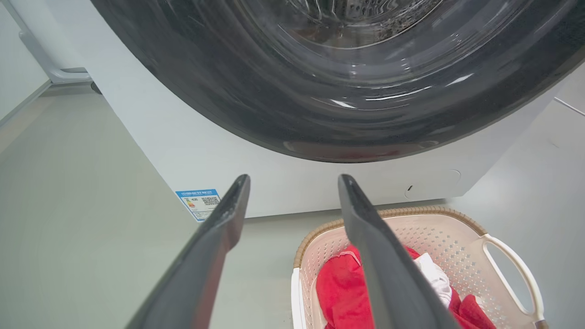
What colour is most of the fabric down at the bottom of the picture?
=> Bright red
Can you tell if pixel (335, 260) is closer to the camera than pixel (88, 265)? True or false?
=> True.
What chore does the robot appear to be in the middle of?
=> Doing the laundry
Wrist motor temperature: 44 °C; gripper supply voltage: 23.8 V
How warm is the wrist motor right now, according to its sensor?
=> The wrist motor is at 44 °C.
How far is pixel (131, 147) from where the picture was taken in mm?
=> 569
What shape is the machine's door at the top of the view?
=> The door is round.
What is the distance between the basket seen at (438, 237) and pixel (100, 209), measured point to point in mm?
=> 660
